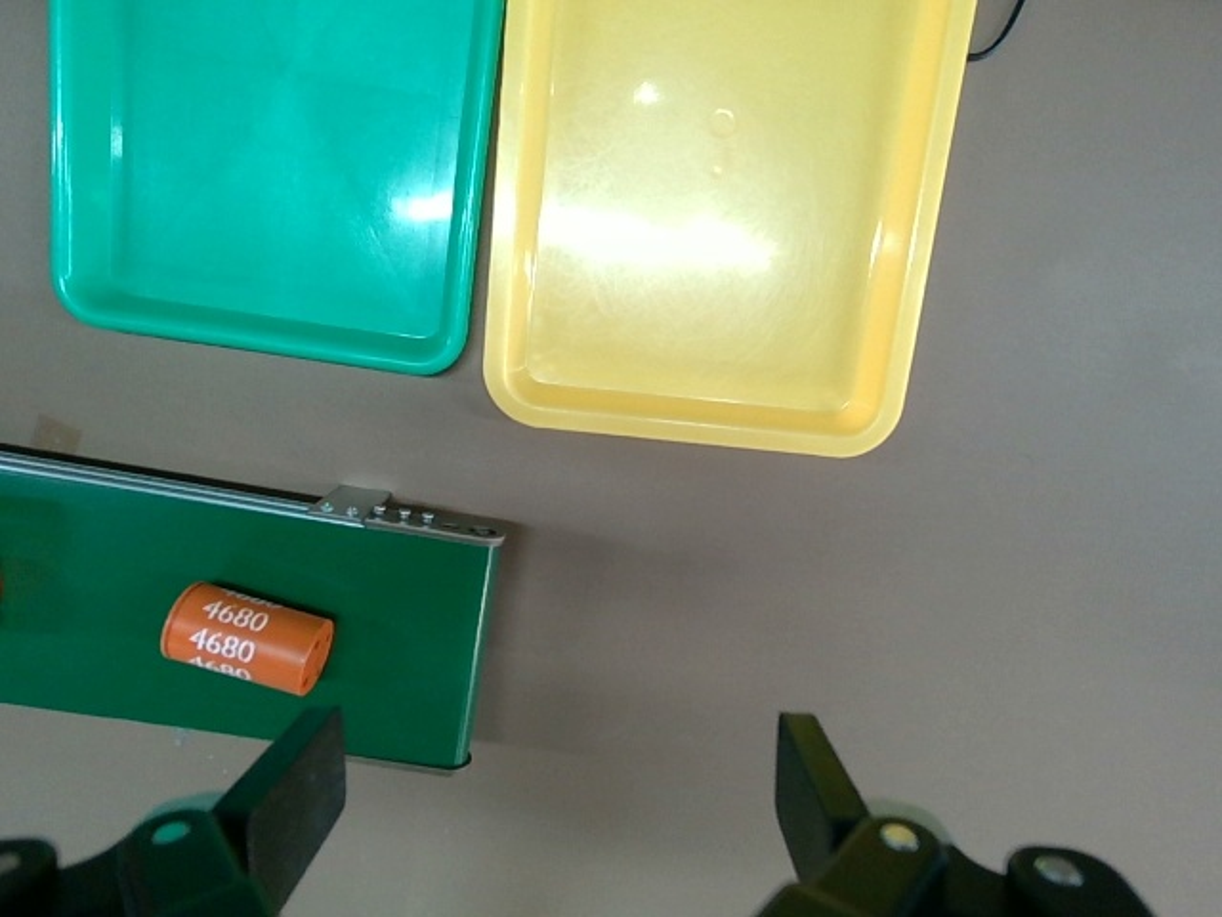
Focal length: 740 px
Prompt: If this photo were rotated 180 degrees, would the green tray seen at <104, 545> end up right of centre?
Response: yes

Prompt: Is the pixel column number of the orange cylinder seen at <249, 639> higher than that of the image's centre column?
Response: no

